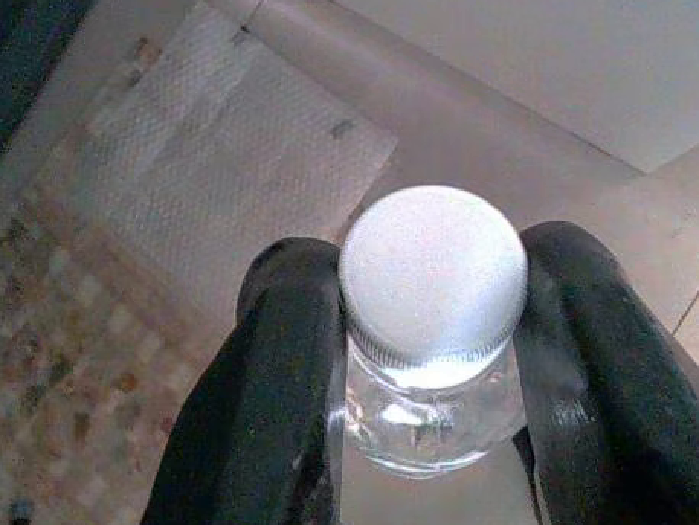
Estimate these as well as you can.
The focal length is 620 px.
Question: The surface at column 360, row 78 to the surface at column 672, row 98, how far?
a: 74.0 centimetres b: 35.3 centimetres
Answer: b

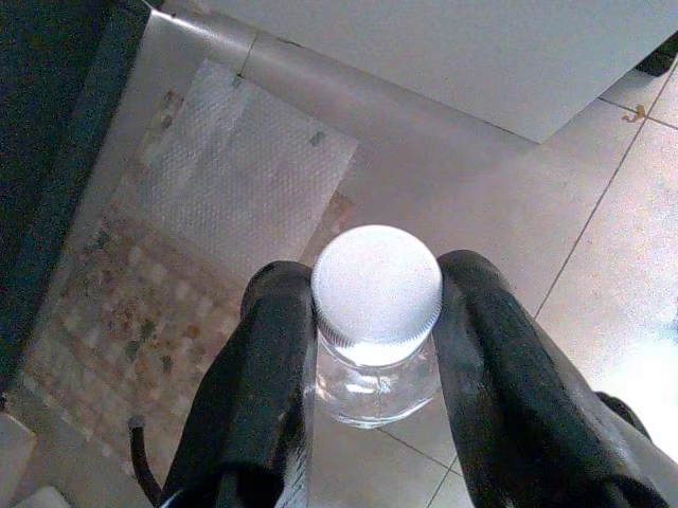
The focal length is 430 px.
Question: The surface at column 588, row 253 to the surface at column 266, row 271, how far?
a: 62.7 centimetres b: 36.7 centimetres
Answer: a

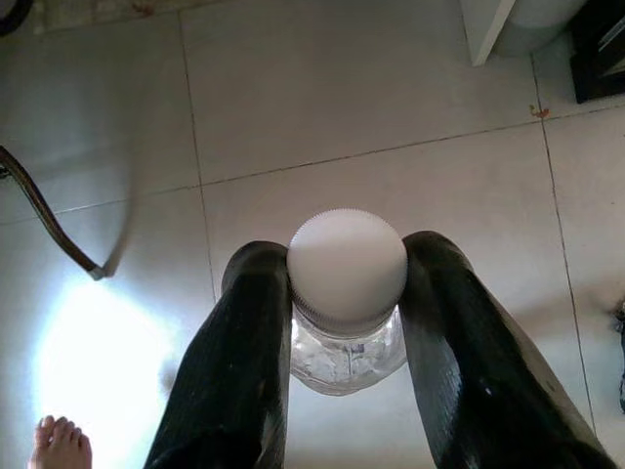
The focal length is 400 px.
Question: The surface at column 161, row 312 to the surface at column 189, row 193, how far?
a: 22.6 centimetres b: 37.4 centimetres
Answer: a

